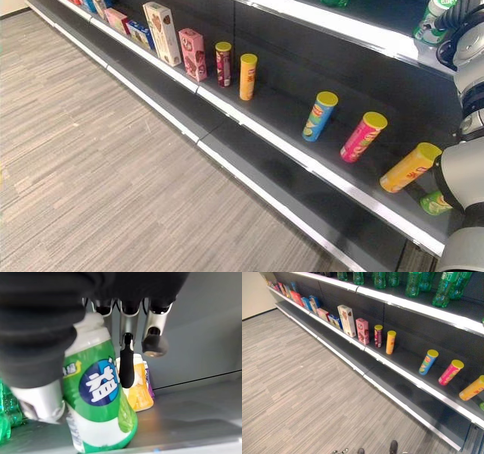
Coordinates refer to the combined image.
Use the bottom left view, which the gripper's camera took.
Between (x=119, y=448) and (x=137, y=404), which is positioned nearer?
(x=119, y=448)

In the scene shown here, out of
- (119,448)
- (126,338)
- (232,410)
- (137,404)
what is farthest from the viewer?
(137,404)

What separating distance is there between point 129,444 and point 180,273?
3.79 inches

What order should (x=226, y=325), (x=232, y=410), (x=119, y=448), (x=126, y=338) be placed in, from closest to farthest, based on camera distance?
(x=119, y=448) → (x=232, y=410) → (x=126, y=338) → (x=226, y=325)

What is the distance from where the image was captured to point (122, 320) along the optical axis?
14.6 centimetres

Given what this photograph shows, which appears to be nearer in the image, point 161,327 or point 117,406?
point 117,406

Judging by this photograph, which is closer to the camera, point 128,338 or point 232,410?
point 232,410

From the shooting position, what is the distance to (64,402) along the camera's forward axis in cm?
7.9

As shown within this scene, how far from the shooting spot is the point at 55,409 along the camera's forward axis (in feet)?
0.24

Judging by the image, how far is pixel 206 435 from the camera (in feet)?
0.24

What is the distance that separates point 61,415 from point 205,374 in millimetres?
355

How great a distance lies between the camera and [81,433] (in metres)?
0.08

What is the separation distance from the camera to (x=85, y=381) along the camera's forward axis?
75mm

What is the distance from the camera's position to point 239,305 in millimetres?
332

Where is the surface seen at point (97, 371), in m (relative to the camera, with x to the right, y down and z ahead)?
(-0.013, 0.005, 0.076)

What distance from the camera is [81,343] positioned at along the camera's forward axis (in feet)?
0.24

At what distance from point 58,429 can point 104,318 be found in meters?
0.14

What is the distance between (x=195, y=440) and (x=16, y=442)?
190 millimetres

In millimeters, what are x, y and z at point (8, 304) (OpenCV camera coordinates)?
(-35, -18, 43)

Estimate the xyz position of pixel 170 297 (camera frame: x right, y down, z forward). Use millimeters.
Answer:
(27, -37, 82)

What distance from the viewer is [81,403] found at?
77 mm

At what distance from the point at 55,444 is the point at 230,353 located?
1.280ft

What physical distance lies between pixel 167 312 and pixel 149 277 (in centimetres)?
6.1
